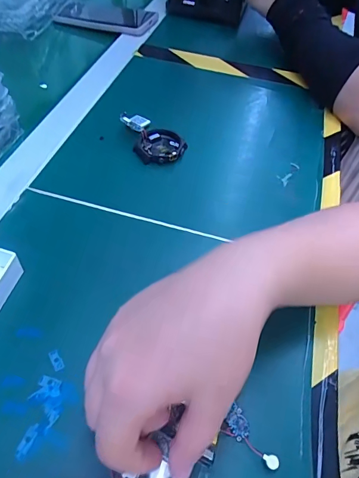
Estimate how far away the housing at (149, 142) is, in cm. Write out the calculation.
Endpoints: (119, 117), (186, 150)
Real span ≈ 8.4 cm
Span in the image = √((186 − 119)² + (150 − 117)²) = 75 px
Focal length ≈ 360 px
Depth = focal length × real span ÷ span in the image = 360 × 8.4 ÷ 75 = 40.3 cm
